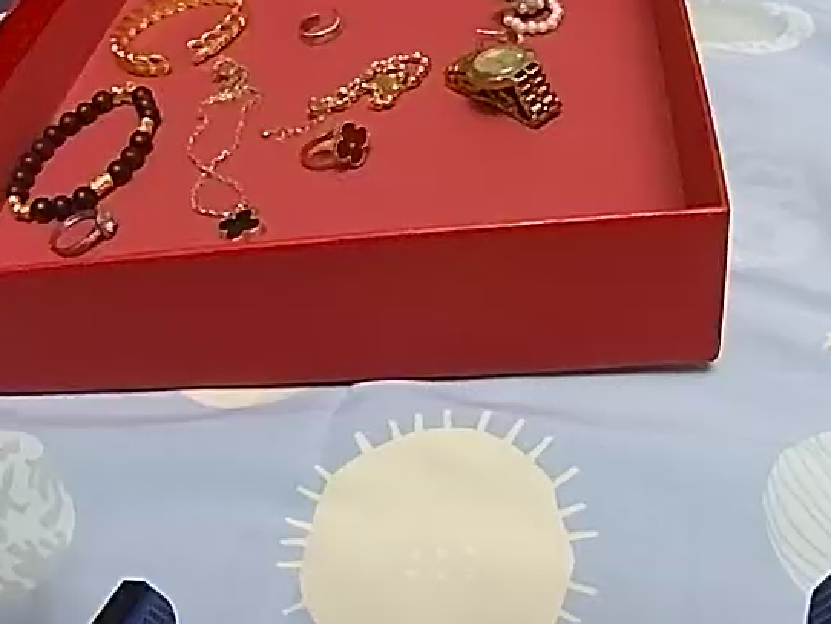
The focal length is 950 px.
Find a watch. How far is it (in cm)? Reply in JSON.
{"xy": [505, 78], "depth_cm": 28.8}
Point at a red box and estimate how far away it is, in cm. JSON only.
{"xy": [488, 246], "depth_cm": 19.7}
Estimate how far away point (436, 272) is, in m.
0.204
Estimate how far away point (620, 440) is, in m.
0.216
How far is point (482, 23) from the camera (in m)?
0.341
